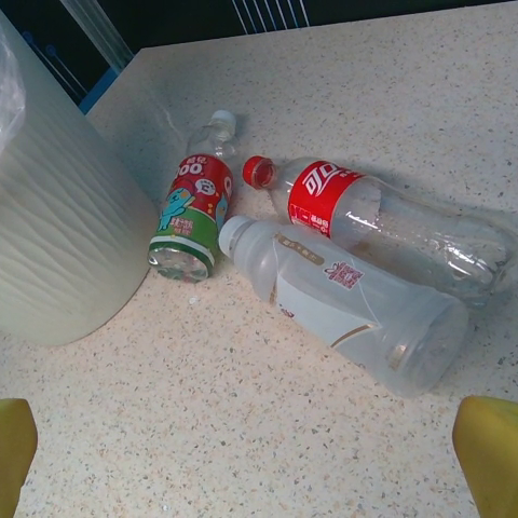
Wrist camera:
Comparing the green-labelled bottle seen at (192, 216) with the red-capped cola bottle seen at (376, 216), the object closer to the gripper's fingertips is the red-capped cola bottle.
To avoid the white-labelled bottle seen at (354, 308), the gripper should sidestep left.
Toward the white-labelled bottle seen at (354, 308), the green-labelled bottle seen at (192, 216) must move in the image in this vertical direction: down.
depth from camera, the green-labelled bottle seen at (192, 216) vs the white-labelled bottle seen at (354, 308): farther
